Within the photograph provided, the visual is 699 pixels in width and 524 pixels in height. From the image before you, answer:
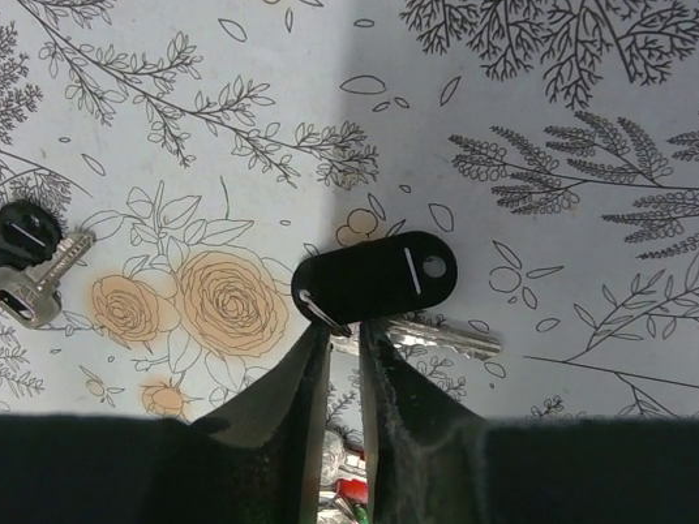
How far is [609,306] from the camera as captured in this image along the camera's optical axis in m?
0.134

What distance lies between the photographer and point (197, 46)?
0.132 meters

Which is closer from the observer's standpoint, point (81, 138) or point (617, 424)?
point (617, 424)

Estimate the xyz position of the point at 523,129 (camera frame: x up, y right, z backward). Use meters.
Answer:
(0.031, 0.041, -0.121)

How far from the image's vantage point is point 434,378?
156mm

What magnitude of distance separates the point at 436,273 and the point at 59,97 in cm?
12.1

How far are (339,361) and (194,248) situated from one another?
0.189ft

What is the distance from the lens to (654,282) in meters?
0.128

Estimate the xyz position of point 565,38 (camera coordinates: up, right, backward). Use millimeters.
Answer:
(49, 47, -112)

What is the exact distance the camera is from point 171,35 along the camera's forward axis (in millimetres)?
133

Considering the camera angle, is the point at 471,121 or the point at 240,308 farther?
the point at 240,308

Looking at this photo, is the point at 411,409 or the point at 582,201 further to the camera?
the point at 582,201

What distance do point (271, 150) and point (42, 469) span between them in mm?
115

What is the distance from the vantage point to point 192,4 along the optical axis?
0.420ft

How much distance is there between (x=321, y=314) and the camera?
0.145 metres

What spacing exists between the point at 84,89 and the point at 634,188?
14.9 centimetres

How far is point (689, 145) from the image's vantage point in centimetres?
11.4

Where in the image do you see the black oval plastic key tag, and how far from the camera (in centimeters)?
(363,284), 14.2 centimeters
